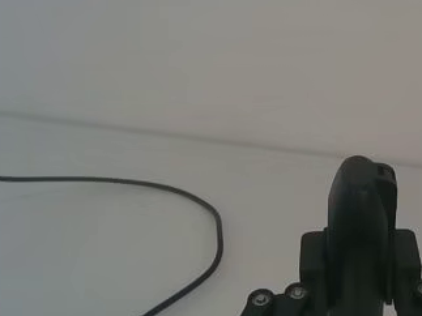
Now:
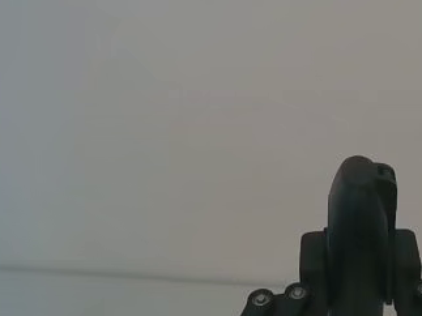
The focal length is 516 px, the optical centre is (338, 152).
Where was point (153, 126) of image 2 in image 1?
out of view
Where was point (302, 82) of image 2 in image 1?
out of view
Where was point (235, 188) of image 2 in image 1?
[184, 32]
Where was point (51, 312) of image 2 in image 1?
out of view
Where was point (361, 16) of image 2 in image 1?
out of view
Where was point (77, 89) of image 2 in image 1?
out of view
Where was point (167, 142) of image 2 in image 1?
out of view
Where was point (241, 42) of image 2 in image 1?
out of view
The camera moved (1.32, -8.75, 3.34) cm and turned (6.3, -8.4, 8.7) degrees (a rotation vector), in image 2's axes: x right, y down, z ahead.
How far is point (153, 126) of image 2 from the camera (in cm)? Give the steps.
Same point in image 1: out of view, so can't triangulate
Depth: about 55.4 cm
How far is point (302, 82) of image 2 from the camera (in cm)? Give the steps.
Same point in image 1: out of view, so can't triangulate
Depth: about 48.7 cm
